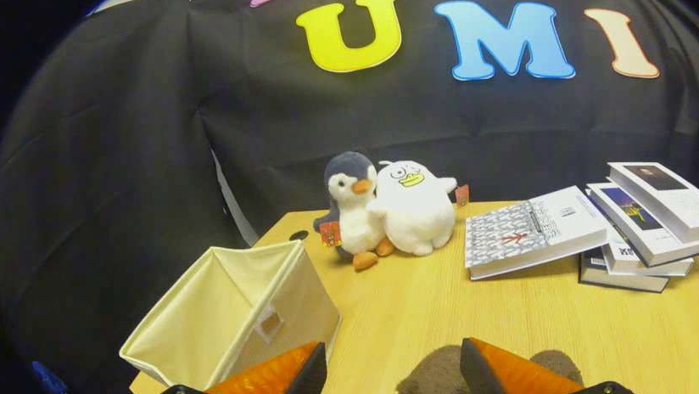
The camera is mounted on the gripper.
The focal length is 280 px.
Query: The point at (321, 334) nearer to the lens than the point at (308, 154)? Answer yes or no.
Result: yes
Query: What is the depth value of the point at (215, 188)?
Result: approximately 0.972 m
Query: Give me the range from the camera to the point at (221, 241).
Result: approximately 0.955 m
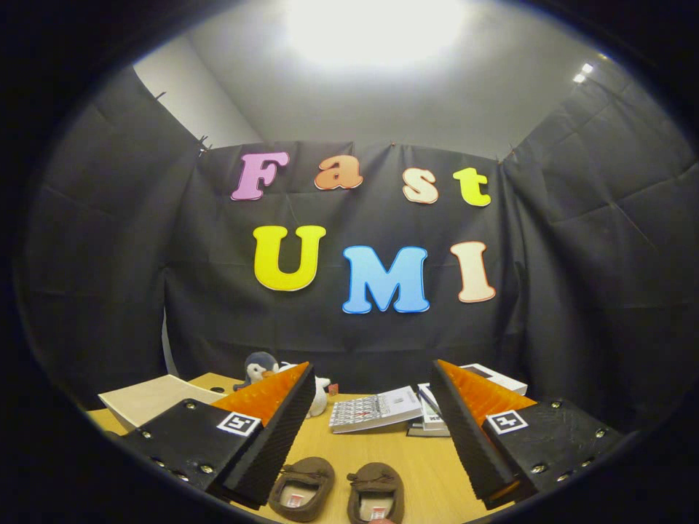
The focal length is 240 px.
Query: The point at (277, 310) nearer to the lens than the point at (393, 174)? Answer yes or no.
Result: yes
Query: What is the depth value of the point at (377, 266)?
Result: approximately 0.969 m
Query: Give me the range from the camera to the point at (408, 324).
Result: approximately 0.900 m
